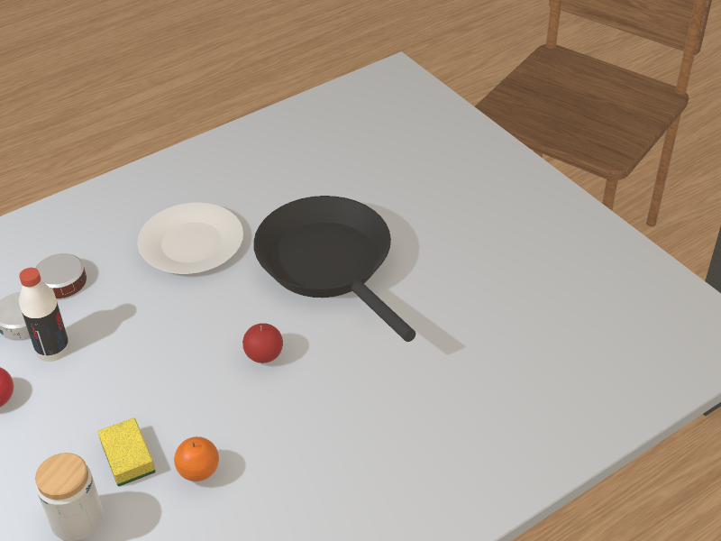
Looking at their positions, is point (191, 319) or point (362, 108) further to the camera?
point (362, 108)

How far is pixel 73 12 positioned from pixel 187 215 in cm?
232.6

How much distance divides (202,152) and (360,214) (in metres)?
0.386

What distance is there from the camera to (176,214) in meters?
2.036

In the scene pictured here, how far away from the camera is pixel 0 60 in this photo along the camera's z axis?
3851mm

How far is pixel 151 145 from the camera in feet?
11.460

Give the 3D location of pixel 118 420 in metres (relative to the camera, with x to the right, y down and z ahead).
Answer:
(-0.374, 0.232, 1.711)

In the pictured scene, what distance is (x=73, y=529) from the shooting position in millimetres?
1534

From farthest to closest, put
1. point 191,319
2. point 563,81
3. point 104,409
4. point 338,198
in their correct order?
1. point 563,81
2. point 338,198
3. point 191,319
4. point 104,409

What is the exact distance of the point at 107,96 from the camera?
3689 mm

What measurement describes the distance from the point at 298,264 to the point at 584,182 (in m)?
1.607

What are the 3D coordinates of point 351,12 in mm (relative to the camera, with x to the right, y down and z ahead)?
(-35, -943, 4038)

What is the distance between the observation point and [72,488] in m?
1.484

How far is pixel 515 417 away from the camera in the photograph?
1703 millimetres

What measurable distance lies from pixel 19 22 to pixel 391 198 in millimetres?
2465

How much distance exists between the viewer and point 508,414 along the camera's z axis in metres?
1.707

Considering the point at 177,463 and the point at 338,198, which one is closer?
the point at 177,463

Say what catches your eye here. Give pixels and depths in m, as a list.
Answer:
- pan [327,251]: 1.970 m
- sponge [126,452]: 1.629 m
